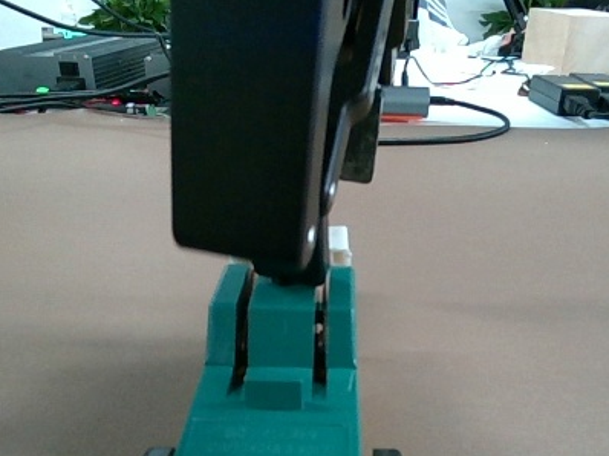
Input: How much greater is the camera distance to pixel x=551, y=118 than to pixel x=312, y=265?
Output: Roughly 49.2 centimetres.
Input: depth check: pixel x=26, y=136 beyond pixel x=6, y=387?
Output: Yes.
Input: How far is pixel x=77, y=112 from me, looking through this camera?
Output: The camera is 63.1 centimetres from pixel x=77, y=112.
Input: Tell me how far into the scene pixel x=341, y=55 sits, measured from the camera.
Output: Roughly 15.5 centimetres.
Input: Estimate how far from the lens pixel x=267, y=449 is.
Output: Pixel x=267, y=449 sits about 13.4 centimetres away.
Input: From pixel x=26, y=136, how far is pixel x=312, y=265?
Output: About 45.8 centimetres, straight-line.
